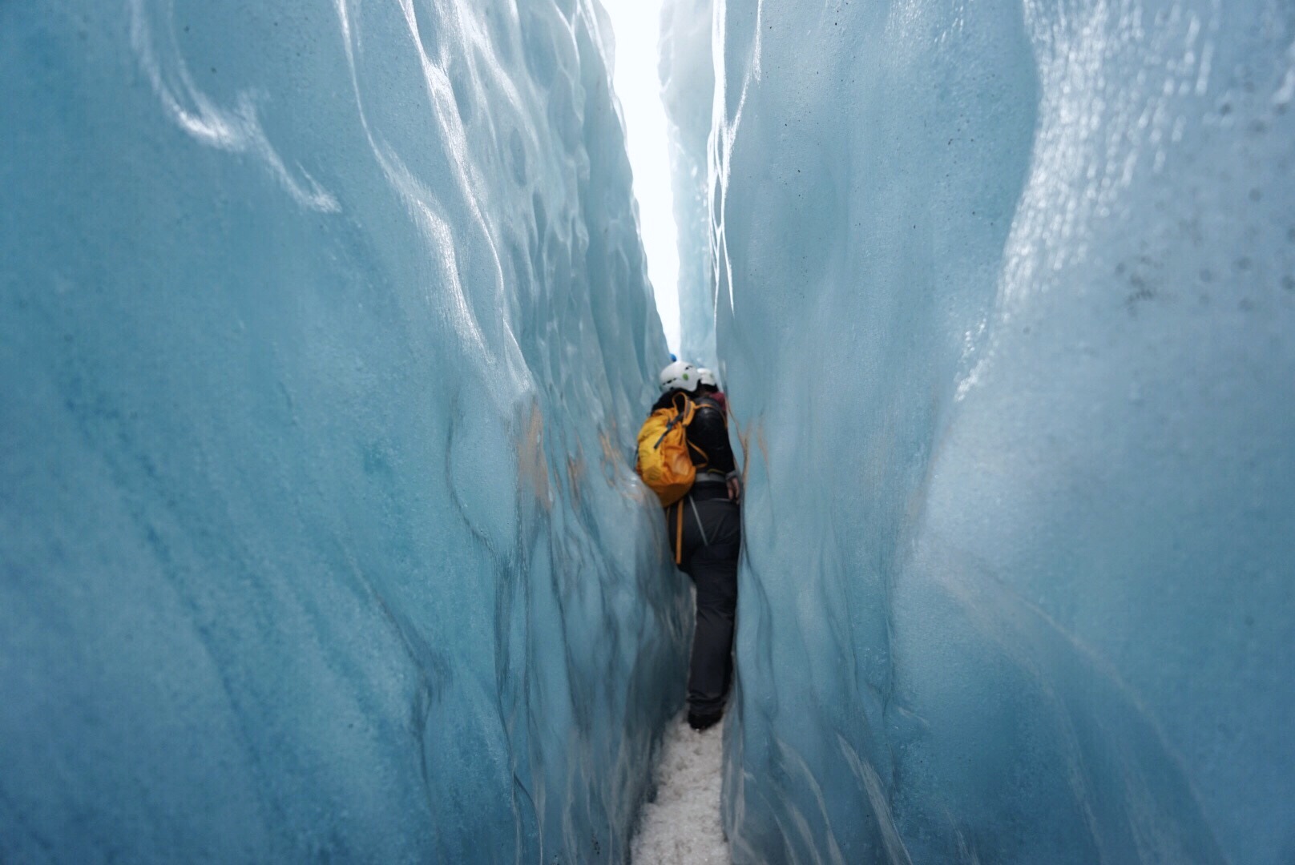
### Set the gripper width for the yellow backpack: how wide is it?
Roughly 0.9 ft.

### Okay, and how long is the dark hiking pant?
I'd say 3.5 ft.

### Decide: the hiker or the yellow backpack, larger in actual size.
The hiker is physically larger.

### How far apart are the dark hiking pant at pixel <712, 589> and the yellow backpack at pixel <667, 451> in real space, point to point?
That's roughly 2.2 ft.

